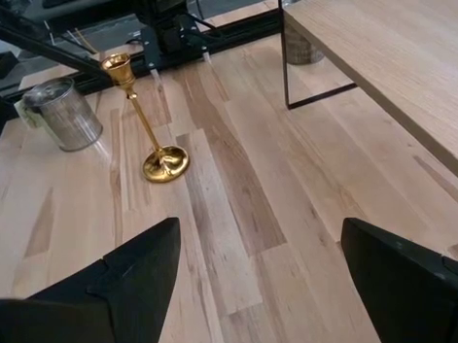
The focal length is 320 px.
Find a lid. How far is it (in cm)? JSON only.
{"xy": [49, 91], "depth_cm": 47.3}
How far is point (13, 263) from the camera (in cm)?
38.3
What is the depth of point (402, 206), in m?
0.337
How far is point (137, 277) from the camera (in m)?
0.069
